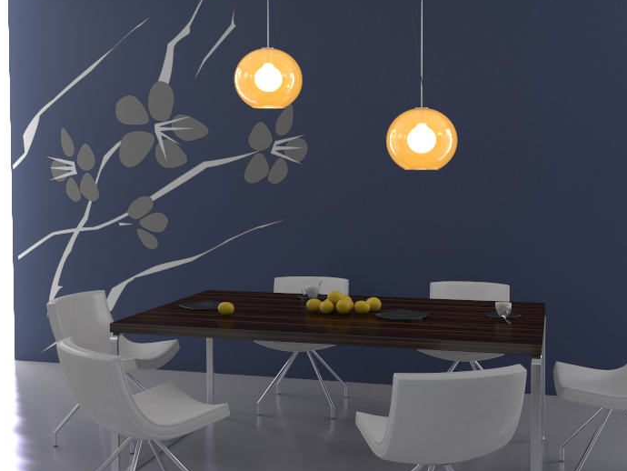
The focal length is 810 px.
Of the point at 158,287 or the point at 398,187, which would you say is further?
the point at 158,287

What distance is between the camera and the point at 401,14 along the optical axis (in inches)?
218

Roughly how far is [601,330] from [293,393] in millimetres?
2117

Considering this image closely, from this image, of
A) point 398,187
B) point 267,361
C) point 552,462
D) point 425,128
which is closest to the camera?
point 425,128

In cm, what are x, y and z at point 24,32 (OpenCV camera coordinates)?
(-227, -160, 641)

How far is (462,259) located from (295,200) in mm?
1277

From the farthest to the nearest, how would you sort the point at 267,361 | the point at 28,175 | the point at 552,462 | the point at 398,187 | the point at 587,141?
the point at 28,175 > the point at 267,361 > the point at 398,187 > the point at 587,141 > the point at 552,462

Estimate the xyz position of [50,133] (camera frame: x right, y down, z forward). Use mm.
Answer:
(-2063, -805, 6414)

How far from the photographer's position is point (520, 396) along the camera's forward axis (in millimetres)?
2949

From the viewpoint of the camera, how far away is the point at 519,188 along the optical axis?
5384 mm

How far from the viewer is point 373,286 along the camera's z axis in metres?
5.74

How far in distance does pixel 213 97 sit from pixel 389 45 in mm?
1374

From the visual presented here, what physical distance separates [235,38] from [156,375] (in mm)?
2563

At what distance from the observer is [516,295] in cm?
545

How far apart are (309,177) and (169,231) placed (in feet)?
3.88

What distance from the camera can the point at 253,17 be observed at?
5.85 metres

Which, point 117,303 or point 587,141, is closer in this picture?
point 587,141

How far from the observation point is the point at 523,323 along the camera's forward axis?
152 inches

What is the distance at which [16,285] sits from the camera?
6610 millimetres

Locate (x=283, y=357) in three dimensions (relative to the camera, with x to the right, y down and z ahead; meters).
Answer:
(-0.21, 0.90, 5.98)

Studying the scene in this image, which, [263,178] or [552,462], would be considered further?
[263,178]

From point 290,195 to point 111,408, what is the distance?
2.87 meters

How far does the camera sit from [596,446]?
4414 mm
